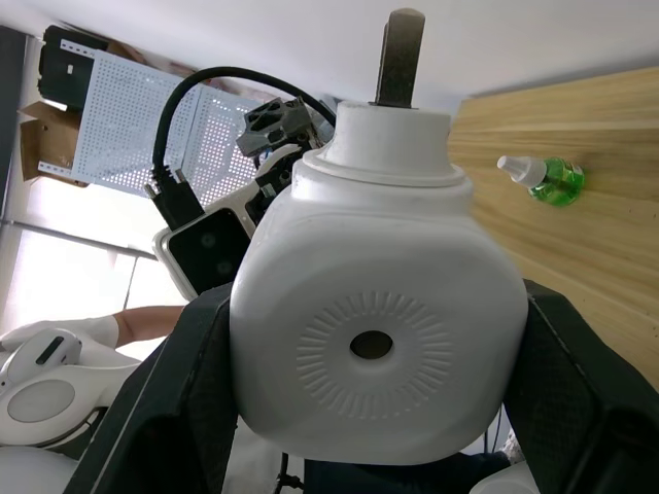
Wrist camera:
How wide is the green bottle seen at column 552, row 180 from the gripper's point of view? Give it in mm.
38 millimetres

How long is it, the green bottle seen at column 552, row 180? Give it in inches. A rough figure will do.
3 inches

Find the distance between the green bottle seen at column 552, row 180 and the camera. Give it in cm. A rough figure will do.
38 centimetres

